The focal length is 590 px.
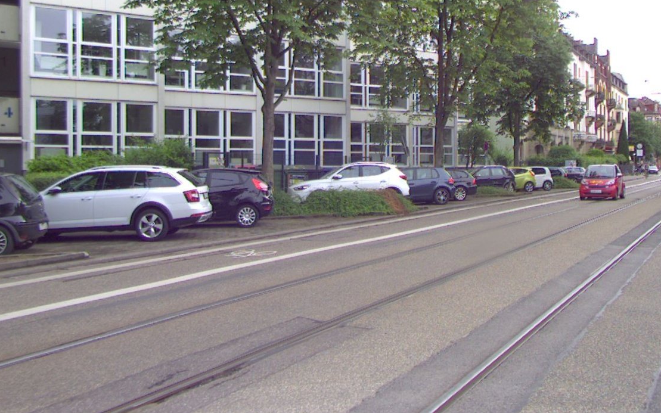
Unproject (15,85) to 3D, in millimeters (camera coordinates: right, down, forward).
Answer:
(-15132, -5562, 27686)

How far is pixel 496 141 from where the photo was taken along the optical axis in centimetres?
5725

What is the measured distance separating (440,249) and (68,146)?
20033 millimetres

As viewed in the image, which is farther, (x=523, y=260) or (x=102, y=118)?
(x=102, y=118)

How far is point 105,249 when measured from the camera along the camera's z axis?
32.4 feet

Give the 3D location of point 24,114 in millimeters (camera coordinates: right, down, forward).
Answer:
(-12490, -3592, 23662)

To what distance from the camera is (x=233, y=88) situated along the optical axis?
2977cm

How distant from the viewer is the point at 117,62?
25.3 m

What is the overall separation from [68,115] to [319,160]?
13273 mm

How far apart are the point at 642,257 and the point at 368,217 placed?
7.72 m

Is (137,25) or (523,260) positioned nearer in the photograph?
(523,260)

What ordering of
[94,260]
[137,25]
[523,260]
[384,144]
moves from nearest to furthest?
[523,260] < [94,260] < [137,25] < [384,144]

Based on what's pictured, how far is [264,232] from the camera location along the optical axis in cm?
1256

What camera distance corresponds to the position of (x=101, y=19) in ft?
91.1

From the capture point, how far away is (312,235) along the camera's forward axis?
12011mm

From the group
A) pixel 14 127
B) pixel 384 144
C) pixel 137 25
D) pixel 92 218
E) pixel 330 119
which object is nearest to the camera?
pixel 92 218

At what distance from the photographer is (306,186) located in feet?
64.8

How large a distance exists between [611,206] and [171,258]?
14363 mm

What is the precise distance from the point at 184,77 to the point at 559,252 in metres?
23.2

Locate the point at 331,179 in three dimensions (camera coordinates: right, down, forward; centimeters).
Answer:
(4, -88, 1992)

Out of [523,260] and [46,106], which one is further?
[46,106]

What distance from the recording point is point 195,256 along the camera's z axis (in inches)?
366

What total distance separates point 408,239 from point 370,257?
7.12 ft
